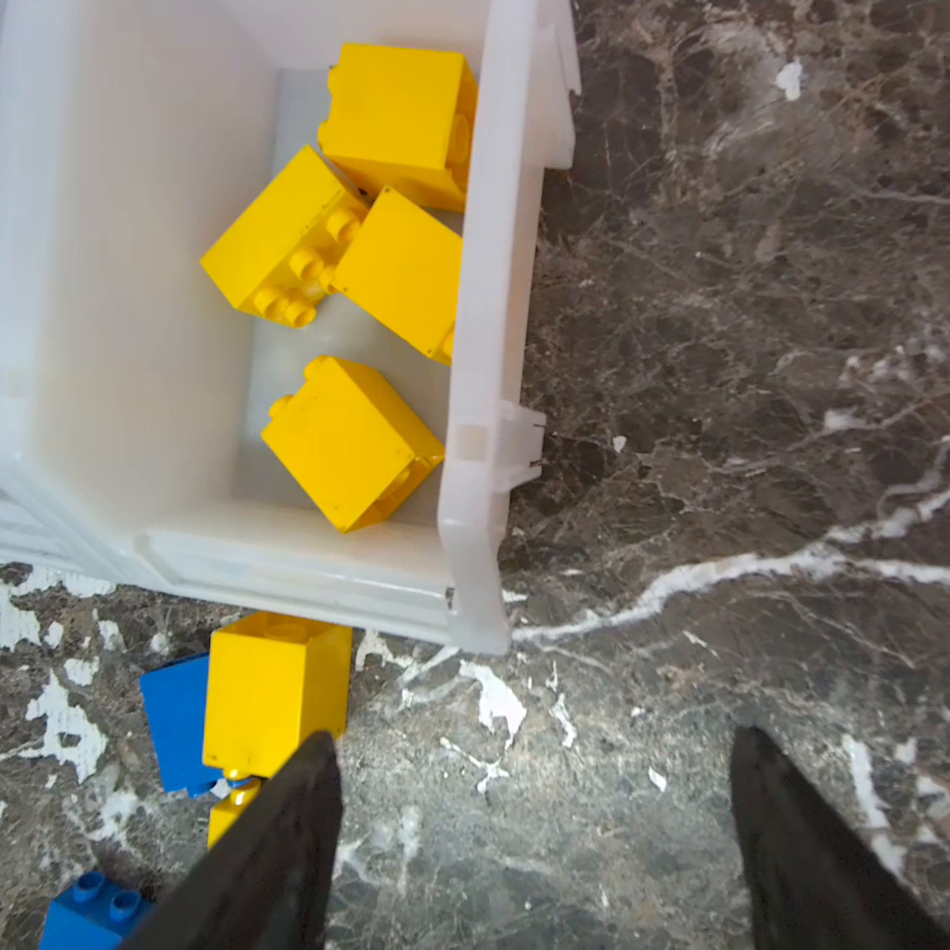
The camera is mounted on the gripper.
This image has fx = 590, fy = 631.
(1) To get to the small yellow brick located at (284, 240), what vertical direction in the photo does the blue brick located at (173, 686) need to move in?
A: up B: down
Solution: A
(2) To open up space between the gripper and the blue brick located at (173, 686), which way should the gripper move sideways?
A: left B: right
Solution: B
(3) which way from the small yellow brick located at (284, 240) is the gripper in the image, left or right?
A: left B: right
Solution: B
